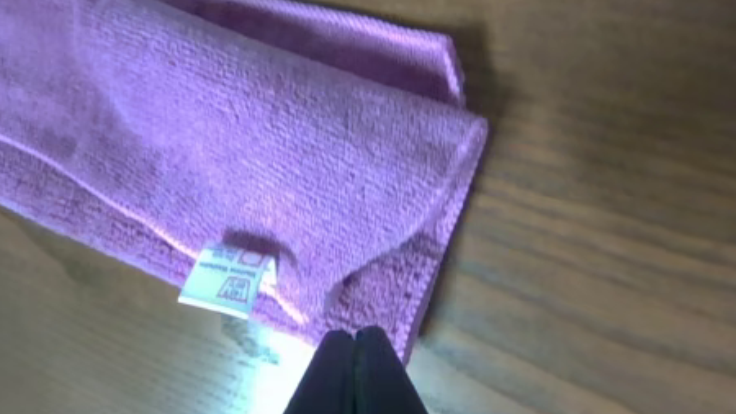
Find the depth of point x=450, y=346. (in centimeters)
Answer: 18.6
From where the camera is, is point x=619, y=144 the more distant one compared to point x=139, y=390?
Answer: No
Is point x=733, y=79 in excess of 6.4cm from the lens?
Answer: Yes
Report the depth value at point x=273, y=298. (in centimeters)
Answer: 18.8
Point x=409, y=198 closer than 6cm to the lens?
Answer: No
How far into the scene is point x=77, y=213, counting from the camera? (in centimeters)
Answer: 21.0
how far between point x=77, y=213 and point x=733, y=79
(in centimeters)
Answer: 23.6
Using depth, how far is point x=450, y=346 from point x=409, y=198? (in centimeters)
Answer: 5.9
